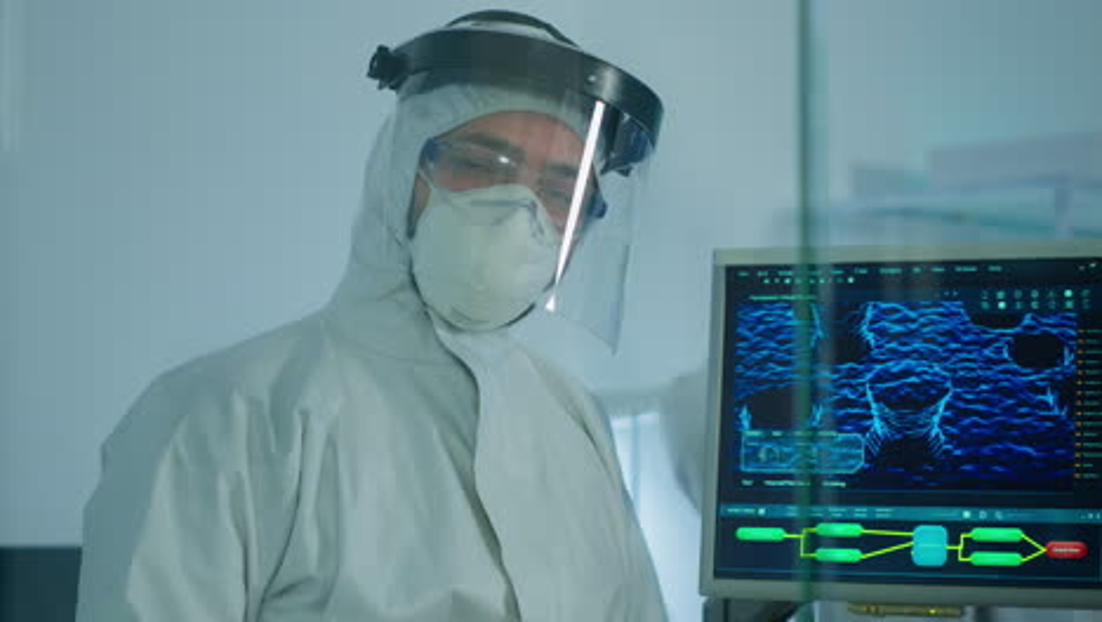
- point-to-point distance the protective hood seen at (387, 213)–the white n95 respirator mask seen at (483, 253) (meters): 0.1
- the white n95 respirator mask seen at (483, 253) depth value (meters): 1.6
